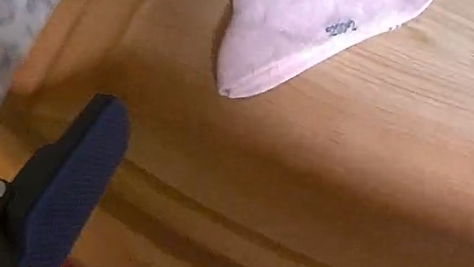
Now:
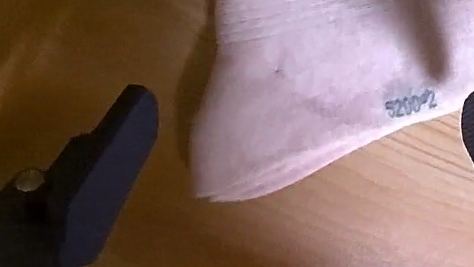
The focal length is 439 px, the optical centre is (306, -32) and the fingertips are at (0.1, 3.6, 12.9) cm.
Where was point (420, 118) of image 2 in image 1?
[351, 40]
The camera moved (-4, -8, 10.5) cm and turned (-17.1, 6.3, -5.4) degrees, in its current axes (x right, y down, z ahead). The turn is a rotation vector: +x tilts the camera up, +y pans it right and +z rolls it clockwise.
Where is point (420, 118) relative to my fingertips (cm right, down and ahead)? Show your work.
Match in image 1: (351, 40)
Lens distortion: noticeable, but triangulation still works here
Without the rotation = (351, 40) rotated by (17.1, -6.3, 5.4) degrees = (301, -90)
Shift in y = -90 − 118 = -208 px
Pixels from centre = -90 − (-32) = -58 px
Depth = (focal length × move down − pixels from centre × move ahead) / shift = (439 × (-8) − (-58) × 10.5) / (-208) = (-3512 − (-609)) / (-208) = -2903 / (-208) = 14.0 cm
Right of the camera ≈ 3.8 cm
Down from the camera ≈ 5.1 cm
From the fingertips = (right, down, depth) − fingertips = (3.8, 5.1, 14.0) − (0.1, 3.6, 12.9) = (3.7, 1.5, 1.1) cm
Would closing now pinch that exact spot? maybe
